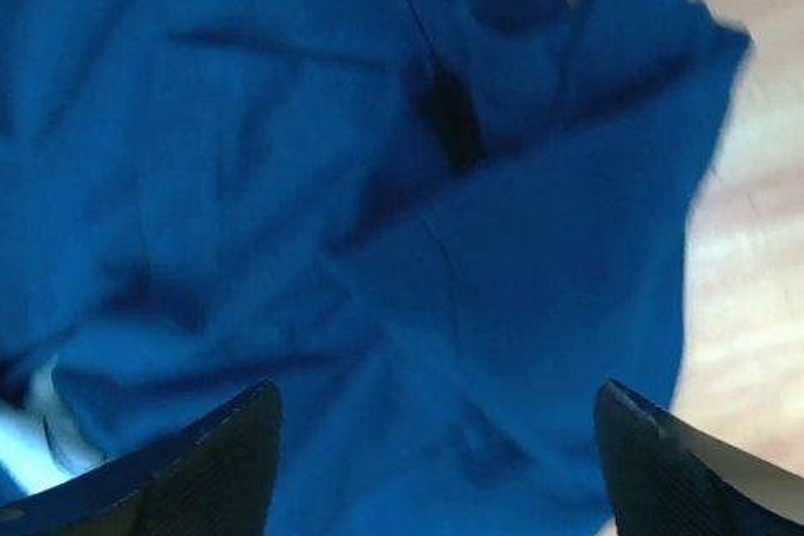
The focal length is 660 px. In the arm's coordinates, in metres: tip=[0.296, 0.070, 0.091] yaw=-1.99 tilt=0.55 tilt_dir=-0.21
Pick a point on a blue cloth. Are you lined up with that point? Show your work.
Blue cloth: at (333, 155)
Going straight down, the gripper lands at: (457, 344)
Gap right in the picture: about -0.041 m
Gap up in the picture: about 0.050 m
Picture right, in the arm's axes = (cos(yaw), sin(yaw)) = (cos(-1.99), sin(-1.99)) = (-0.407, -0.913)
Picture up, in the arm's axes = (-sin(yaw), cos(yaw)) = (0.913, -0.407)
Move = gap right * picture right + gap up * picture up = -0.041 * (-0.407, -0.913) + 0.050 * (0.913, -0.407) = (0.062, 0.017) m
Goal = tip + move = (0.296, 0.070) + (0.062, 0.017) = (0.358, 0.087) m
Length of the move = sqrt(0.062^2 + 0.017^2) = 0.064 m
Lined up (within 0.02 m)? 0.064 >= 0.02, so no
